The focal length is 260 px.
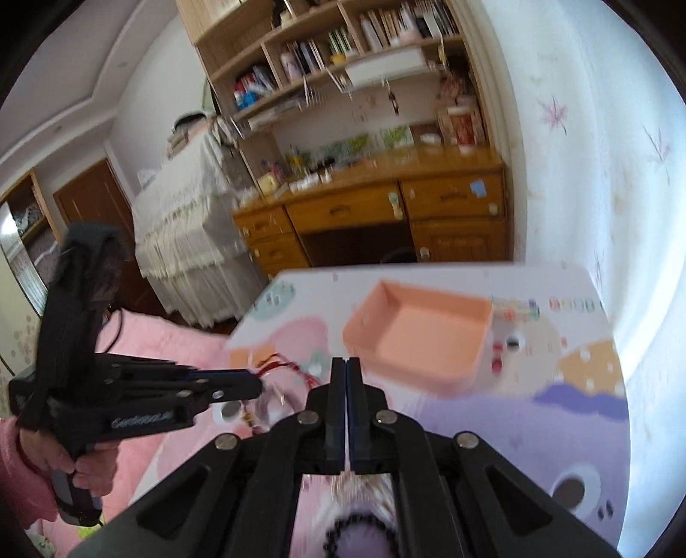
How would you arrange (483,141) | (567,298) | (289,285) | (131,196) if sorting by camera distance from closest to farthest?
1. (567,298)
2. (289,285)
3. (483,141)
4. (131,196)

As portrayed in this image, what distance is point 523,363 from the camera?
0.845 ft

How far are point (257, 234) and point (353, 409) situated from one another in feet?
4.03

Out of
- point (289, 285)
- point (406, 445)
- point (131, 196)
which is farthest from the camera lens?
point (131, 196)

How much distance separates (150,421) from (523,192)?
0.63 metres

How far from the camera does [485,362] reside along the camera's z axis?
0.28 metres

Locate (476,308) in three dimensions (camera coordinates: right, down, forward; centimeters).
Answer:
(17.4, 1.7, 31.3)

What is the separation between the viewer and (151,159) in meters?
1.52

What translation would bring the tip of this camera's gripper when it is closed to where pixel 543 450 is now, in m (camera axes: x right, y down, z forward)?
(0.200, 0.120, 0.043)

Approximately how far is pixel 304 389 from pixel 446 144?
1114mm

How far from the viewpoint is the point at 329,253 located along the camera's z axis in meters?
1.29

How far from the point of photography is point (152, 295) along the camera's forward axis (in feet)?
8.74

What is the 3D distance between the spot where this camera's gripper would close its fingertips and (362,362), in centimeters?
20.2

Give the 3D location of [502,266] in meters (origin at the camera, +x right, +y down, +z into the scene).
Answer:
(0.272, -0.050, 0.391)

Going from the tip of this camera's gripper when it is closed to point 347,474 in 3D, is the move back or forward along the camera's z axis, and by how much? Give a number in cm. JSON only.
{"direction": "forward", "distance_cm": 10.6}

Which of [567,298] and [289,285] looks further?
[289,285]

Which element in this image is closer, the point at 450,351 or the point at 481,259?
the point at 450,351

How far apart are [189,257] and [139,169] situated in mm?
1339

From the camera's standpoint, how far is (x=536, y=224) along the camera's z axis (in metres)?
0.39

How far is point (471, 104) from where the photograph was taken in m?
0.78

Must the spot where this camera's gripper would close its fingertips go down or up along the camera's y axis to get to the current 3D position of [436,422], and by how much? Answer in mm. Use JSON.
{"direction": "down", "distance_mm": 102}

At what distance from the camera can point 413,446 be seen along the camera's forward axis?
6.3cm

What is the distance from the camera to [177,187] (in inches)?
50.49

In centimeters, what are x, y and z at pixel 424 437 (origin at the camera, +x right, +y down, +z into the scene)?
(2.4, 4.1, 6.7)

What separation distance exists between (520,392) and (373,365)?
183 millimetres

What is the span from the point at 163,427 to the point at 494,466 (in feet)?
0.43

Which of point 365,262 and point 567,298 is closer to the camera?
point 567,298
